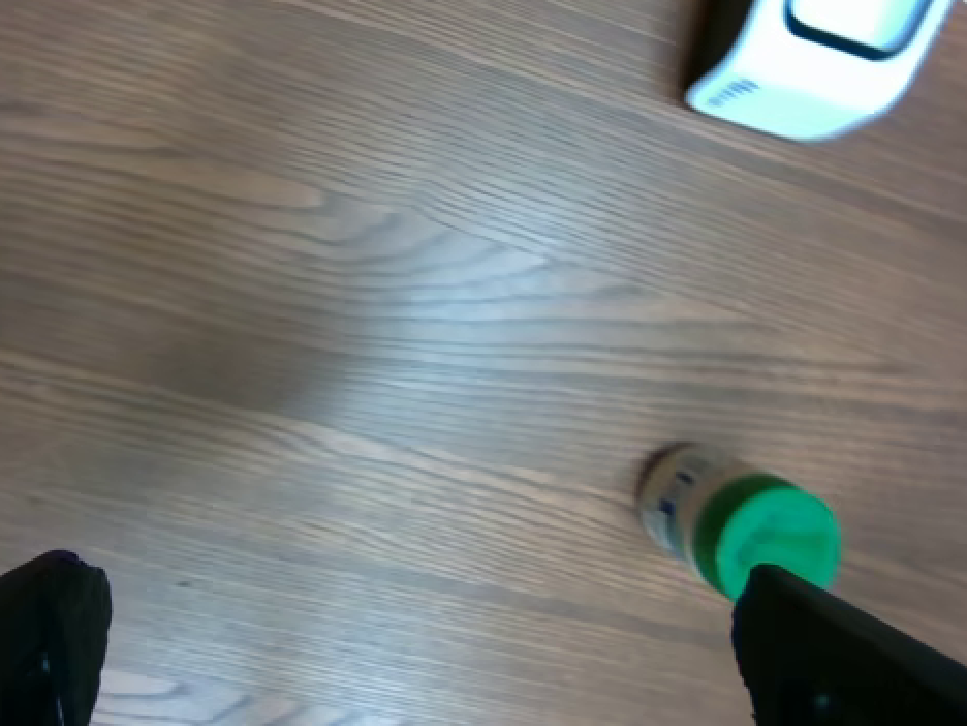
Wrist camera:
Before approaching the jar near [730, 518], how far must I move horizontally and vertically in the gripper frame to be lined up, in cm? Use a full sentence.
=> The sideways and vertical offset from the gripper's axis to the jar near [730, 518] is 15.1 cm right and 13.8 cm down.
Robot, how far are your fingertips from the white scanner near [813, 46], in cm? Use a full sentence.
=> The Euclidean distance from the gripper fingertips to the white scanner near [813, 46] is 34.1 cm.
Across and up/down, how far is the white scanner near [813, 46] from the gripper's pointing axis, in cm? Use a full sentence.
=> In the gripper's frame, pointing the fingers straight at the white scanner near [813, 46] calls for a shift of 18.9 cm right and 6.5 cm up.
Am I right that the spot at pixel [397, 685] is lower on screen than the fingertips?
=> Yes.
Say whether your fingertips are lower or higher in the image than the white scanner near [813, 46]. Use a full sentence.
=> In the image, the fingertips appear lower than the white scanner near [813, 46].
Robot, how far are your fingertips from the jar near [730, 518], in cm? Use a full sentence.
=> The Euclidean distance from the gripper fingertips to the jar near [730, 518] is 27.3 cm.
